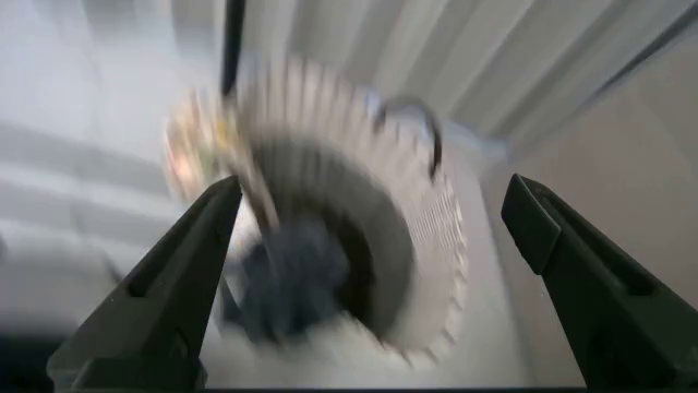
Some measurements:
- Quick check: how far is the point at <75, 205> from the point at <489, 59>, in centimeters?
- 122.8cm
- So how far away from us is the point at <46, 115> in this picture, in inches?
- 36.3in
